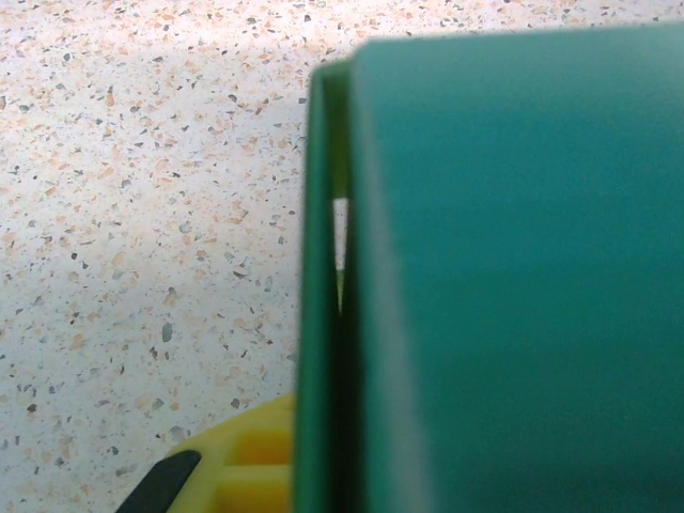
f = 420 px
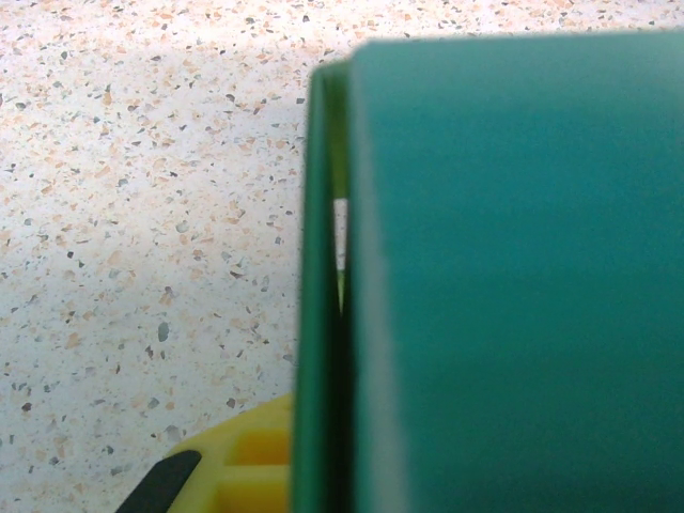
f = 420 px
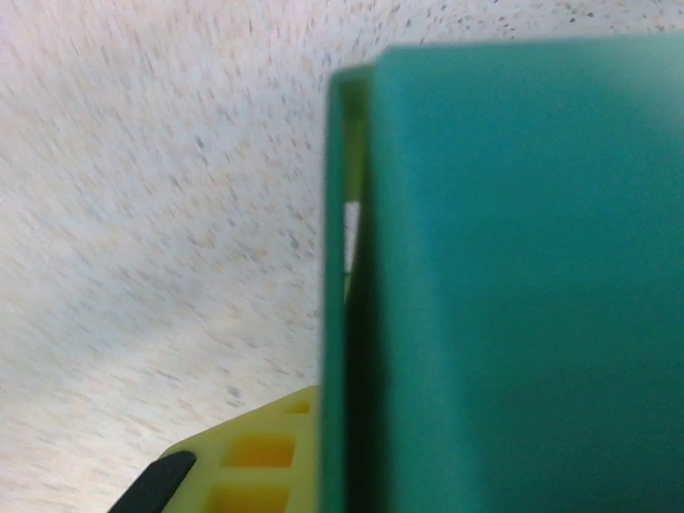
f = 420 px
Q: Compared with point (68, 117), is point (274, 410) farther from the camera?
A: no
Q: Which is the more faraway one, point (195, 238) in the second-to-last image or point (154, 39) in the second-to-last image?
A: Point (154, 39) in the second-to-last image is the farther one.
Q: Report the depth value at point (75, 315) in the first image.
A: Somewhere near 12.5 cm.
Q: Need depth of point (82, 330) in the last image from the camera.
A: Estimated at 24.4 cm.
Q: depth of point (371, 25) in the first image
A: 16.3 cm from the camera.
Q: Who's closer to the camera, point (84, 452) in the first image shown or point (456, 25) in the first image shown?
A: Point (84, 452) in the first image shown is closest.
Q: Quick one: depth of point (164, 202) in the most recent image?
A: Its depth is about 24.1 cm.
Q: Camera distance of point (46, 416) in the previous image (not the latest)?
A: 11.4 cm or so.
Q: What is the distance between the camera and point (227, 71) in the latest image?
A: Depth: 24.2 cm.
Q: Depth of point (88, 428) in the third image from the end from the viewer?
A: Point (88, 428) in the third image from the end sits about 11.4 cm away.
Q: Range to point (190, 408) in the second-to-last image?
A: The camera is 11.5 cm from point (190, 408) in the second-to-last image.
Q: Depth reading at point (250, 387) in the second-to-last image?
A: Maybe 11.7 cm.
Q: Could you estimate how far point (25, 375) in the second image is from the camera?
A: Looks like 11.8 cm.
